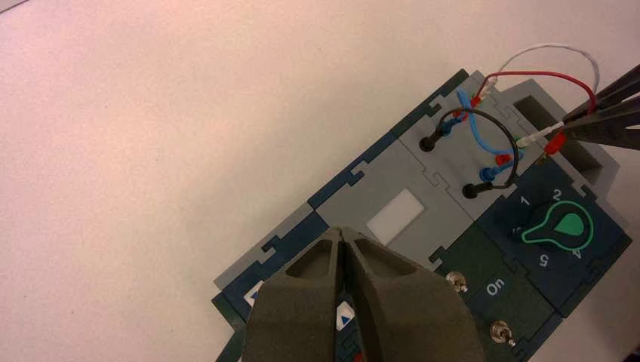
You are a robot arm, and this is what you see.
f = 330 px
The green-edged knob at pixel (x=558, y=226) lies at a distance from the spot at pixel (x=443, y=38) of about 27.0 centimetres.
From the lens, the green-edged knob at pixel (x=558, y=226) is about 26.6 centimetres away.
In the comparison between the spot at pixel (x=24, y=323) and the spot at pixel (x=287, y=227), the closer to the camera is the spot at pixel (x=287, y=227).
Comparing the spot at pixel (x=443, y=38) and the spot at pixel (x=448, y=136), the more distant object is the spot at pixel (x=443, y=38).
